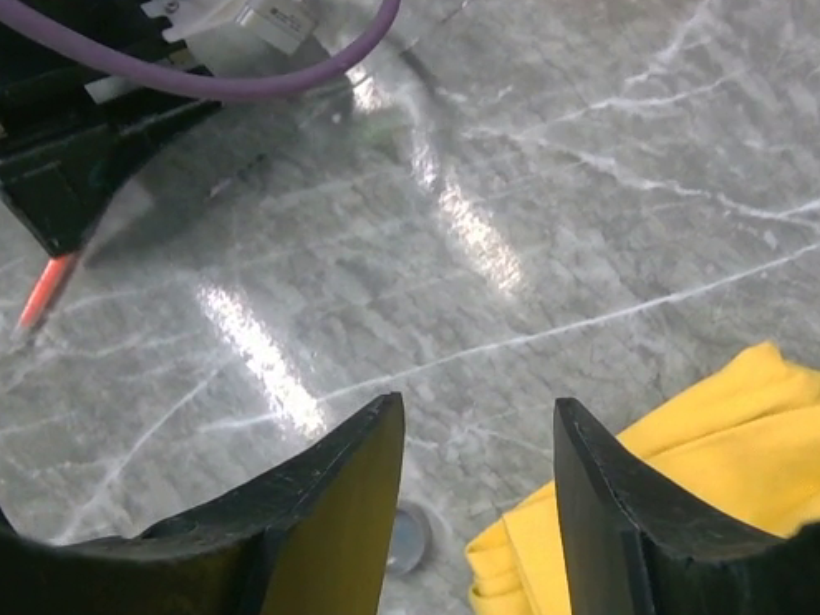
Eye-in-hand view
* **jaw tip to the orange marker distance:** 298 mm.
